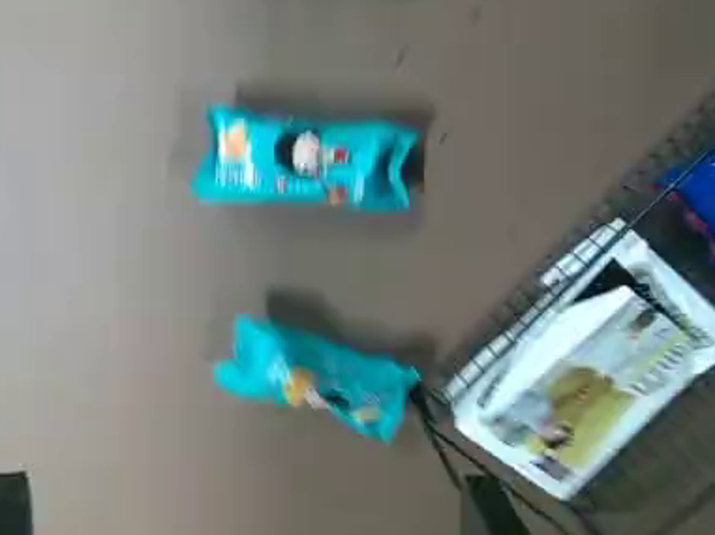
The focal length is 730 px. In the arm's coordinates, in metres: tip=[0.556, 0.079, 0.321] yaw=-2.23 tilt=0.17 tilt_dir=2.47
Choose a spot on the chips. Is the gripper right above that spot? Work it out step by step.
Chips: at (308, 166)
Spot straight below the gripper: (279, 187)
Offset right in the image ≈ 0.017 m
Offset up in the image ≈ 0.013 m
Image right, in the arm's axes = (cos(yaw), sin(yaw)) = (cos(-2.23), sin(-2.23)) = (-0.612, -0.790)
Image up, in the arm's axes = (-sin(yaw), cos(yaw)) = (0.790, -0.612)
Move = offset right × image right + offset up × image up = 0.017 × (-0.612, -0.790) + 0.013 × (0.790, -0.612) = (0.000, -0.021) m
Target = tip + move = (0.556, 0.079) + (0.000, -0.021) = (0.556, 0.058) m
Length of the move = √(0.000² + (-0.021)²) = 0.021 m
Lined up (within 0.02 m)? 0.021 ≥ 0.02, so no
